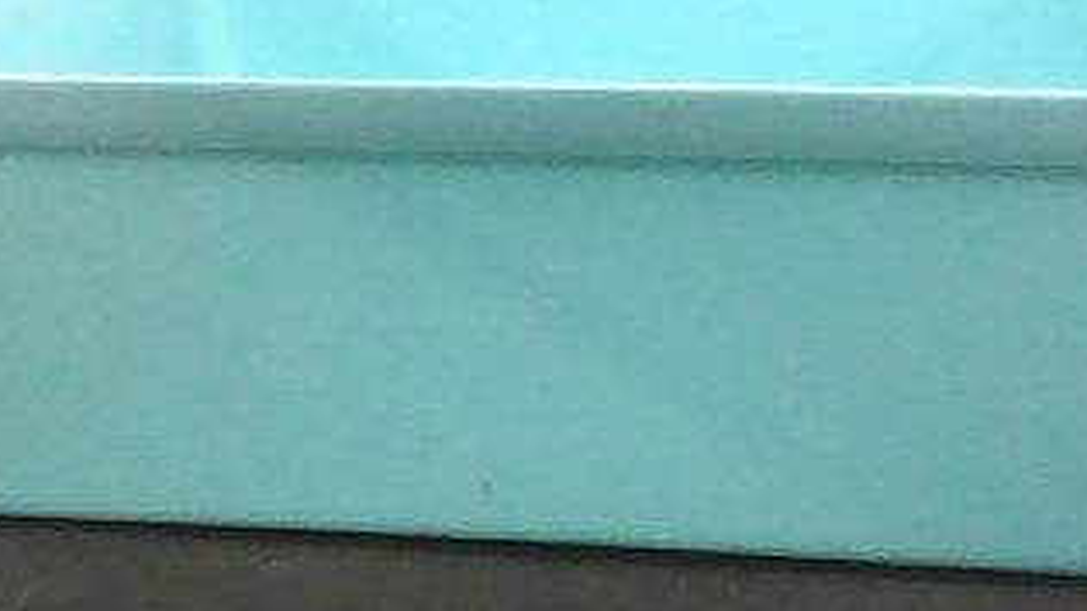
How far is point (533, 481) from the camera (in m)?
0.340
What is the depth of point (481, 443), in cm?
33.8
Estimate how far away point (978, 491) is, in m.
0.325
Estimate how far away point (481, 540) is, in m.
0.347
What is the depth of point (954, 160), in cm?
29.5
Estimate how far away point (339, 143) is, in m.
0.309
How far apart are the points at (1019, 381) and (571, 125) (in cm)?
9.6
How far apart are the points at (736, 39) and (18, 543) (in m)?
0.275
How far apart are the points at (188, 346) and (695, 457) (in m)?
0.102
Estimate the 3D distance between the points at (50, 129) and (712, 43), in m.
0.262
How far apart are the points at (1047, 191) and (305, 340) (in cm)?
14.2
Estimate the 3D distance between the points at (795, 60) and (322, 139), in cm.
24.9
